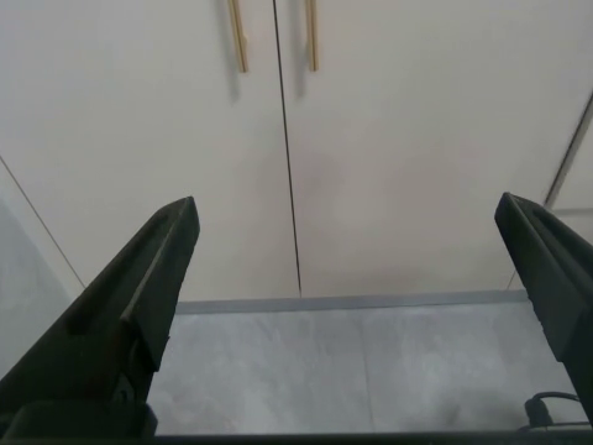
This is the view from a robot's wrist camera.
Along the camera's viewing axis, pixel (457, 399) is 720 mm out.
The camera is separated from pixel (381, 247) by 691 mm.
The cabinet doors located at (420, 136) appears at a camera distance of 546 mm.
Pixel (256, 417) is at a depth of 727 mm.
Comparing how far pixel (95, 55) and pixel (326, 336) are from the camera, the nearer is pixel (95, 55).
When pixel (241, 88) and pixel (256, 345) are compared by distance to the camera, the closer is pixel (241, 88).
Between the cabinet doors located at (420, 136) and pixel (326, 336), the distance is 466 mm.
